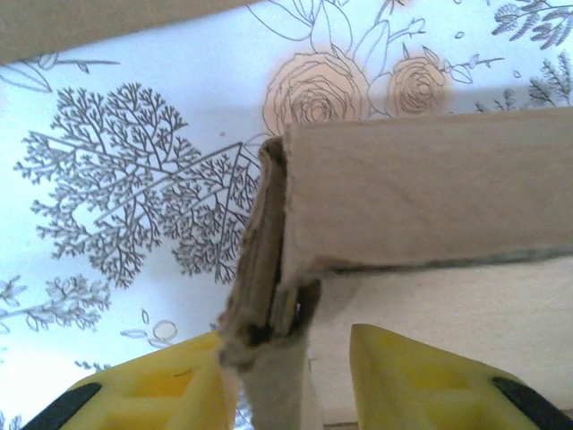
### quick check: the surface at (25, 70) or the surface at (501, 59) closer to cam?
That would be the surface at (25, 70).

### Estimate the depth separation of the surface at (105, 264) relative to the surface at (527, 416). Use meters.
by 0.053 metres

### Farther one, the surface at (26, 193) or the surface at (473, 395)?
The surface at (26, 193) is more distant.

### Could you estimate how far the surface at (28, 129) is from the camera in meters?
Its depth is about 0.092 metres.

### Judging from the image, how far is the surface at (25, 70) from the surface at (28, 129) in meters?
Roughly 0.015 metres in a straight line.

### Distance, the surface at (527, 416) to the surface at (501, 59) in meters?
Roughly 0.140 metres.

